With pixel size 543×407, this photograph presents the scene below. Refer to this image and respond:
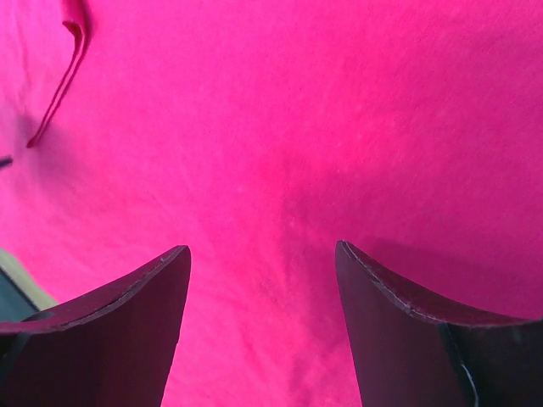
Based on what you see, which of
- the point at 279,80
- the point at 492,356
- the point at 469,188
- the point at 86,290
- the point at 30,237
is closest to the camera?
the point at 492,356

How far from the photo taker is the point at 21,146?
13.38 inches

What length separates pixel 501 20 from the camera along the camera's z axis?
115 mm

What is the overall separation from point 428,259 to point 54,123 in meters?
0.317

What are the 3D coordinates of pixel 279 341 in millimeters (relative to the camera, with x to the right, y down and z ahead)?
(4, 86, 212)

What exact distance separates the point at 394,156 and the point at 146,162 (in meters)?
0.171

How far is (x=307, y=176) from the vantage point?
0.172 meters

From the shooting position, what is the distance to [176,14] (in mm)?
192

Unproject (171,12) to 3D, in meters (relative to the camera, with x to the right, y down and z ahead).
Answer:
(-0.059, -0.113, 0.193)

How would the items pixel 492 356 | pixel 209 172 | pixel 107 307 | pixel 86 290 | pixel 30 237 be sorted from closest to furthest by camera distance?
pixel 492 356, pixel 107 307, pixel 209 172, pixel 86 290, pixel 30 237

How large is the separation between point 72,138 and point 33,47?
8.2 cm

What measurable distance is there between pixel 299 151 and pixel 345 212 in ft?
0.127

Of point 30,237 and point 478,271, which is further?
point 30,237

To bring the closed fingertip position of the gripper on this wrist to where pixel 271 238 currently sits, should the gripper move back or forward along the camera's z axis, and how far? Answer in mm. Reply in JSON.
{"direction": "forward", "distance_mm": 46}

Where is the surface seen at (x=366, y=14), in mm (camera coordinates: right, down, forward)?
(39, -79, 138)

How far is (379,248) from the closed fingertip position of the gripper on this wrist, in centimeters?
5.7

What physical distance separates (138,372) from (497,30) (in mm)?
161

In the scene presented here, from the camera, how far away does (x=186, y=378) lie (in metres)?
0.283

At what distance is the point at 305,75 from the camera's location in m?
0.159

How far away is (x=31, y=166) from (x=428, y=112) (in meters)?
0.372

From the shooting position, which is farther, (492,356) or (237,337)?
(237,337)

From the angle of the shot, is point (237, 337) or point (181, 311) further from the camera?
point (237, 337)

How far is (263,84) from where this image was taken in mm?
172

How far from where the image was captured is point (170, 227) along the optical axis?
0.796 ft

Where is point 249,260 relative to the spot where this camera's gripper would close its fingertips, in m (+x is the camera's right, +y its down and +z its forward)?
(-0.009, 0.015, 0.059)

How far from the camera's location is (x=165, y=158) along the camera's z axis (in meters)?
0.227

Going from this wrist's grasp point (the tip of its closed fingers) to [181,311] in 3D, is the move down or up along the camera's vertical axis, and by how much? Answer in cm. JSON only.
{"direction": "down", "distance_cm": 2.3}
